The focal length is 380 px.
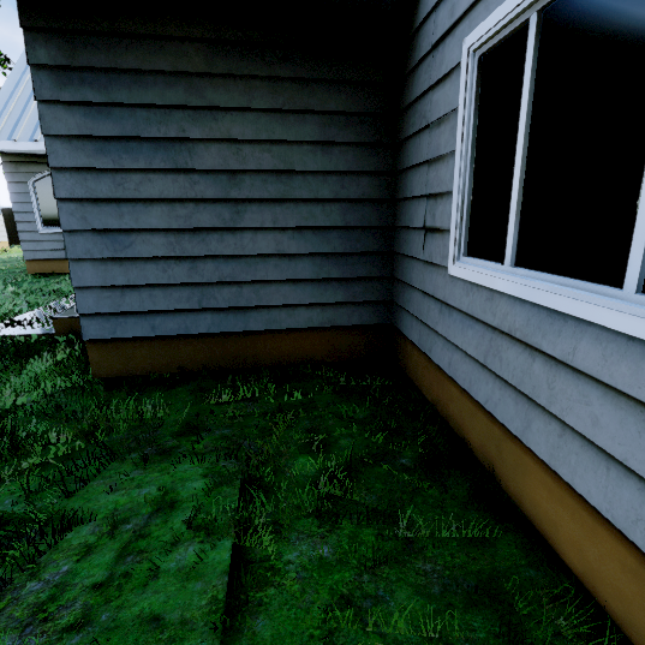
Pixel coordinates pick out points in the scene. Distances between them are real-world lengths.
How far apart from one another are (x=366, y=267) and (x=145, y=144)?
7.29ft

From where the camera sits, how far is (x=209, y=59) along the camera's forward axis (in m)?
3.23

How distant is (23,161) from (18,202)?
1061 millimetres

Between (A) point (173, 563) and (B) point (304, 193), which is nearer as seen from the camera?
(A) point (173, 563)

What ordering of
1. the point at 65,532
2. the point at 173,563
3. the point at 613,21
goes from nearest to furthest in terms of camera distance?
1. the point at 613,21
2. the point at 173,563
3. the point at 65,532

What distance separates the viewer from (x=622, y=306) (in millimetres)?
1283

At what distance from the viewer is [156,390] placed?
11.9ft

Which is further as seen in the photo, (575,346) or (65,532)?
(65,532)

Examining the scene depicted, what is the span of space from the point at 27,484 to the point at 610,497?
297cm

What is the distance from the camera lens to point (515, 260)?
1948mm

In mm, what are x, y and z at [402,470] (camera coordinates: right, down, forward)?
(518, 936, 2416)

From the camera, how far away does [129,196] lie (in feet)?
11.3

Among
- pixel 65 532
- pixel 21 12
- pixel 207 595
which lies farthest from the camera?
pixel 21 12

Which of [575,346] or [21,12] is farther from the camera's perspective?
[21,12]

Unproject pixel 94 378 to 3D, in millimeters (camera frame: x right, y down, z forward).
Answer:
(-2355, 584, 4138)

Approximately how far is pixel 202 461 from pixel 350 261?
2.23 metres

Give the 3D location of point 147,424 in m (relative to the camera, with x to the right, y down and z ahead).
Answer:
(-1.41, 0.82, 3.20)

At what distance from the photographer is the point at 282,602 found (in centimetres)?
164

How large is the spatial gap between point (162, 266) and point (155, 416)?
1.37 metres

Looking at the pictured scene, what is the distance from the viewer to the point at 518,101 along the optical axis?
1862 millimetres

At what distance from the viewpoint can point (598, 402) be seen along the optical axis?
55.3 inches

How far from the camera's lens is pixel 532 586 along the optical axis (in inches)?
63.9

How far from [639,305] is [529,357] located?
0.62 metres
